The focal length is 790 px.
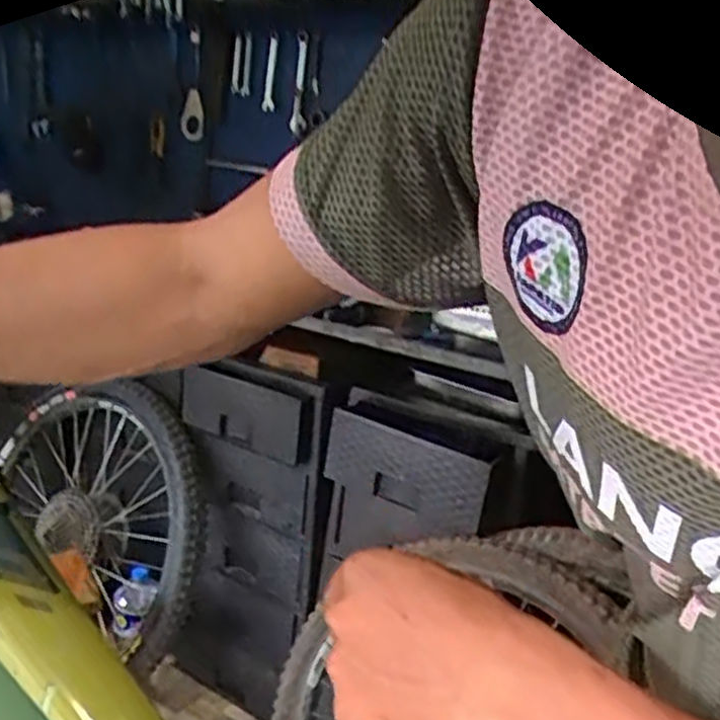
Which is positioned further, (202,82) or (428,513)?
(202,82)

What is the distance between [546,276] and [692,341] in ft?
0.222

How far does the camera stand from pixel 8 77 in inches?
86.30

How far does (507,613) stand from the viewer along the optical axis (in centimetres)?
33.2

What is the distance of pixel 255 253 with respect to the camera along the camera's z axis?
1.417 ft

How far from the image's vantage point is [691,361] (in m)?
0.225

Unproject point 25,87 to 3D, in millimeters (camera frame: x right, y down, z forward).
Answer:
(-921, -750, 2165)

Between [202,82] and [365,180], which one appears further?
[202,82]

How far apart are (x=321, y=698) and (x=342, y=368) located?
545 millimetres

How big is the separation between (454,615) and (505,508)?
0.878 metres

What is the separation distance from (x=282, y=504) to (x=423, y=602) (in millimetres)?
1119

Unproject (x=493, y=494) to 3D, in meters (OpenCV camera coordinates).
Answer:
(0.200, 0.202, 1.176)

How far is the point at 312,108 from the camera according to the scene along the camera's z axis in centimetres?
169.2

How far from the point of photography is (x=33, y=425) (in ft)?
5.678

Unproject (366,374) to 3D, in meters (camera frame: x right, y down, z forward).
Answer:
(0.011, 0.025, 1.391)

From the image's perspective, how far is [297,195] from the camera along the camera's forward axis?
37.1cm

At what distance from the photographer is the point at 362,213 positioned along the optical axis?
0.351 meters

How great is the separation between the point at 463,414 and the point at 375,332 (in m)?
0.195

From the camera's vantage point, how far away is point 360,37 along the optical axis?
5.325ft

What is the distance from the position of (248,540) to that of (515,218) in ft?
4.553

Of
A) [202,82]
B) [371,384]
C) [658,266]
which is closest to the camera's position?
[658,266]

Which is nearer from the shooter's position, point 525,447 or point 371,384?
point 525,447

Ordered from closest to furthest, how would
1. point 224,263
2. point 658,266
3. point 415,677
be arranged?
1. point 658,266
2. point 415,677
3. point 224,263
